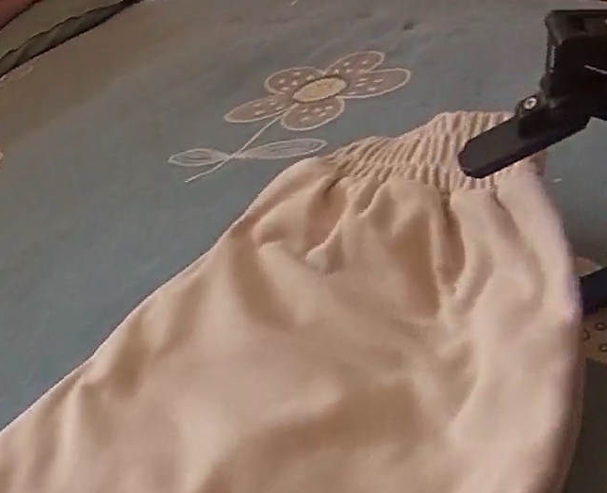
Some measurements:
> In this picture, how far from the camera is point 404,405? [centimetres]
Roughly 28.3 centimetres
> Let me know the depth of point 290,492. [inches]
Roughly 10.1 inches
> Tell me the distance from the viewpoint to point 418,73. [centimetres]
Roughly 60.1 centimetres
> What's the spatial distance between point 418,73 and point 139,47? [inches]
Roughly 16.9 inches
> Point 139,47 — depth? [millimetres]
Roughly 880 millimetres
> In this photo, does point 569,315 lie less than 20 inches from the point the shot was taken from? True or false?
True
